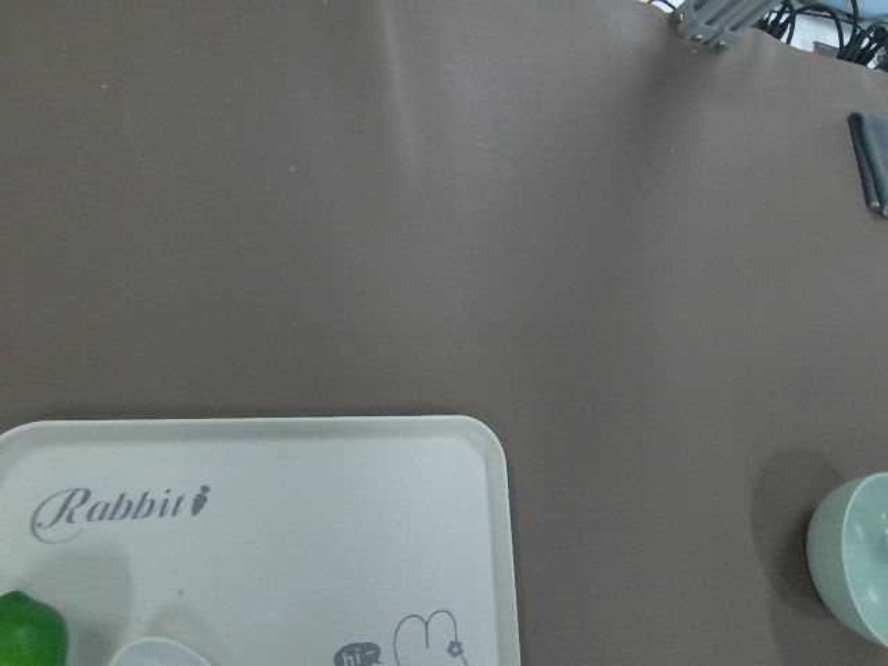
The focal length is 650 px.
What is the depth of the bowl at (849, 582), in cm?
50.4
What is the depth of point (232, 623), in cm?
36.2
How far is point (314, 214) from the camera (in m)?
0.44
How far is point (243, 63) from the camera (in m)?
0.45
